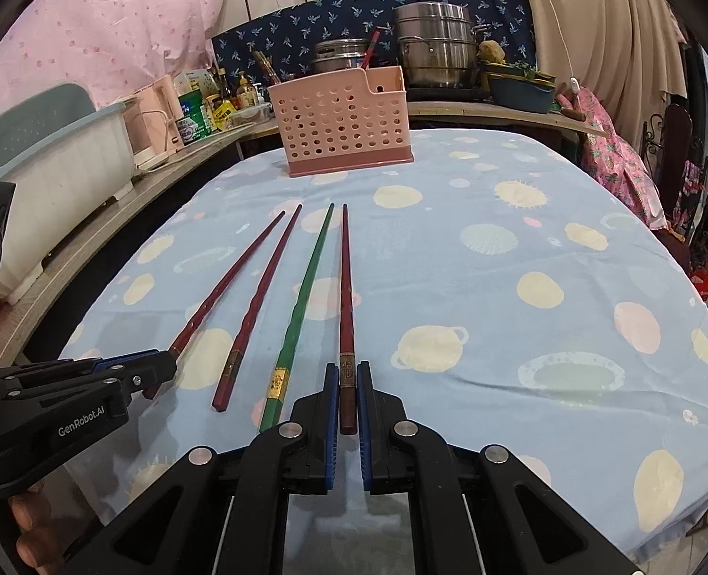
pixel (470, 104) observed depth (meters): 0.722
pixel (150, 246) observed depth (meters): 0.336
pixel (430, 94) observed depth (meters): 0.766
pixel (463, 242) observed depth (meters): 0.222
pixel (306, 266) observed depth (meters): 0.230
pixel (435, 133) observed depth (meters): 0.514
